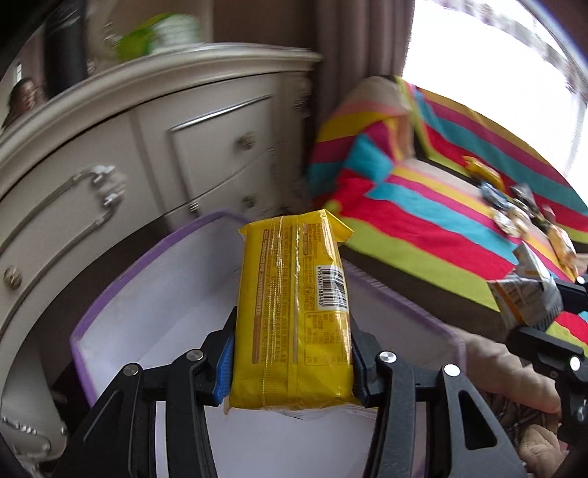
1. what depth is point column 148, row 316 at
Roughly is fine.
about 230 mm
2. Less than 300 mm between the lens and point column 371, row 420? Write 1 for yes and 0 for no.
1
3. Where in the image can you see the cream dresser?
column 129, row 146
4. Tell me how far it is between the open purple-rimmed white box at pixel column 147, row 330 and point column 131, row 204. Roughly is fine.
about 157 mm
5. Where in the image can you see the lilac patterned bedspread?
no lilac patterned bedspread visible
